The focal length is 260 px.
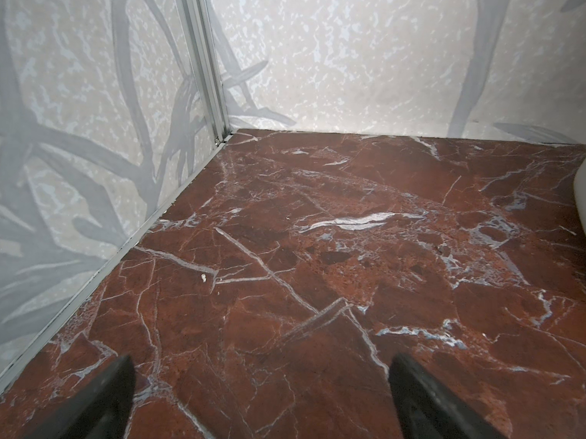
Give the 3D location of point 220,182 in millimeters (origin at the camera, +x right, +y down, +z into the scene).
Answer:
(-98, -46, 338)

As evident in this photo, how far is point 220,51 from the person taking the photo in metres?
0.422

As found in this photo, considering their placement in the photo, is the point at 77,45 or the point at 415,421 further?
the point at 77,45

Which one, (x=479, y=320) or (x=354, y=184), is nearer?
(x=479, y=320)

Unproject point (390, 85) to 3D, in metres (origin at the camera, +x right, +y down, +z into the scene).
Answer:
(0.139, -0.182, 0.398)

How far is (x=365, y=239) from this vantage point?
0.257 meters

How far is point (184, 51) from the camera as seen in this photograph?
1.289ft

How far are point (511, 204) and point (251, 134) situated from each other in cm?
34.5

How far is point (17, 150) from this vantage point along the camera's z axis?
21.0cm

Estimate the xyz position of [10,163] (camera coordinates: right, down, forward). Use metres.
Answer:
(-0.258, -0.048, 0.207)

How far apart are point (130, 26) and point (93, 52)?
0.220ft

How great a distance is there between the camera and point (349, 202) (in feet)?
0.972

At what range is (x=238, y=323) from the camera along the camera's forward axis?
0.198 m

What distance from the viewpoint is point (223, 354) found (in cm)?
18.2

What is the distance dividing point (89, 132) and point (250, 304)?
0.261 m

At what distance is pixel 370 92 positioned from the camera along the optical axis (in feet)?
1.346

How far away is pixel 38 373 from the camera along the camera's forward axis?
0.172 m

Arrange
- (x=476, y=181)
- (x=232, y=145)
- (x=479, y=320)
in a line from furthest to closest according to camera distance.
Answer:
(x=232, y=145) > (x=476, y=181) > (x=479, y=320)

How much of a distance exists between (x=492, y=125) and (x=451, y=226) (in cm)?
22.6

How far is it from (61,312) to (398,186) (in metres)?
0.405

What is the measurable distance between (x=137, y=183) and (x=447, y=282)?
37.6 centimetres

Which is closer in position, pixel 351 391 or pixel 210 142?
pixel 351 391

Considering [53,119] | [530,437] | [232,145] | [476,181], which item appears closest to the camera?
[530,437]
